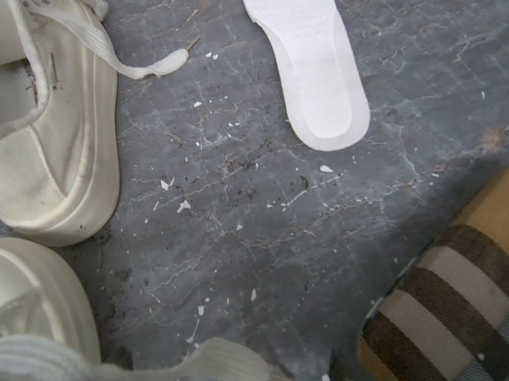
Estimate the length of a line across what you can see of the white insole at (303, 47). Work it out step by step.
Actual size ≈ 6.5 cm
Edge pixels: (275, 58), (346, 31)
Apparent size = √((346 - 275)² + (58 - 31)²) = 76 px
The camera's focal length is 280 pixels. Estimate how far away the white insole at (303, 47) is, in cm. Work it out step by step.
Depth = focal length · actual size / apparent size = 280 · 6.5 / 76 = 23.9 cm
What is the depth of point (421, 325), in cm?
14.0
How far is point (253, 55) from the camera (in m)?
0.256
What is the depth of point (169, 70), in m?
0.258
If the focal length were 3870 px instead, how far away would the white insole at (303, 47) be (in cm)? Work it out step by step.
Depth = focal length · actual size / apparent size = 3870 · 6.5 / 76 = 331.0 cm
